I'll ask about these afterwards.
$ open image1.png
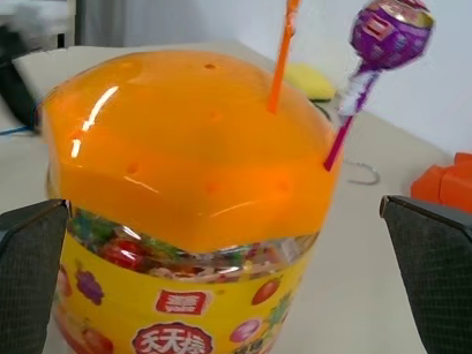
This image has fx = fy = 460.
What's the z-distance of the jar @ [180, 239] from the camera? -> 0.168 meters
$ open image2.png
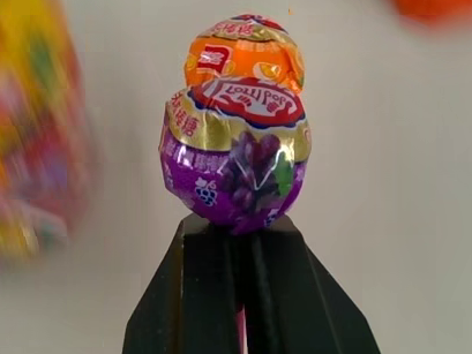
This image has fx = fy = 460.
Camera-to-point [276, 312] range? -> 0.065 meters
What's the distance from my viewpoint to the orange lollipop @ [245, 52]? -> 0.109 meters
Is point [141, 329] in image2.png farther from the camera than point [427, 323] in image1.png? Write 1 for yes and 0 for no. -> 0
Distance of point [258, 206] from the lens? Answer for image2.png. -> 0.077 meters
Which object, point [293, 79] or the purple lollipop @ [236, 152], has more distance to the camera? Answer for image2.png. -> Point [293, 79]
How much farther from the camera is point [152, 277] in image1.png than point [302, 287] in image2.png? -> 0.106 meters
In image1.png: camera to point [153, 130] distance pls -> 0.175 meters
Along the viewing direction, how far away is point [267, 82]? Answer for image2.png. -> 0.087 meters
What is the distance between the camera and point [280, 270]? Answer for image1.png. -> 0.192 meters
